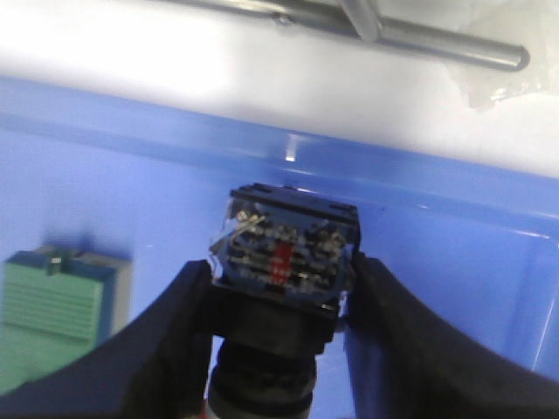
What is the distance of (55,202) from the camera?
202 mm

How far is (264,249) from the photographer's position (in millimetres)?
110

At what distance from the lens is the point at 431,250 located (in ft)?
0.617

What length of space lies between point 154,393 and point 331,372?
14.6 cm

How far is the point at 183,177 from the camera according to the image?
0.636 ft

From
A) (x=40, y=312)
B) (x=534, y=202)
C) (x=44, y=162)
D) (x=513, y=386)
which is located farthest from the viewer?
(x=44, y=162)

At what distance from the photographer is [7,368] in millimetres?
184

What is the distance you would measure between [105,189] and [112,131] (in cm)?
4.3

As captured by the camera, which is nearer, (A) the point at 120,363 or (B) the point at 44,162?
(A) the point at 120,363

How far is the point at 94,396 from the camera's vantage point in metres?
0.060

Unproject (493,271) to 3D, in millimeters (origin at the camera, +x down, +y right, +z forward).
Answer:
(35, 92, 187)

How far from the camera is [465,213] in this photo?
0.181 metres

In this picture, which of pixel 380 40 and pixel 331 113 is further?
pixel 331 113

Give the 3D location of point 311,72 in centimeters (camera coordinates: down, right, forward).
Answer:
(-5.1, 1.4, 18.7)

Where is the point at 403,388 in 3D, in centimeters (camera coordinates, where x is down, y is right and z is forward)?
(3.5, 2.2, 7.6)

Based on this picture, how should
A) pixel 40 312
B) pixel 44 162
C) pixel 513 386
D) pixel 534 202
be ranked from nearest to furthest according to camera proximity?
pixel 513 386 < pixel 534 202 < pixel 40 312 < pixel 44 162

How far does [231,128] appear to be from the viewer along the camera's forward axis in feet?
0.527

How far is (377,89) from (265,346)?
0.123m

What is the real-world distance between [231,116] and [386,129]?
6.8cm

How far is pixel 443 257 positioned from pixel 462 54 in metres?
0.084

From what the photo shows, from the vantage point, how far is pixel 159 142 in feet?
0.542

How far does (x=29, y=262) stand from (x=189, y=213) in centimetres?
6.8
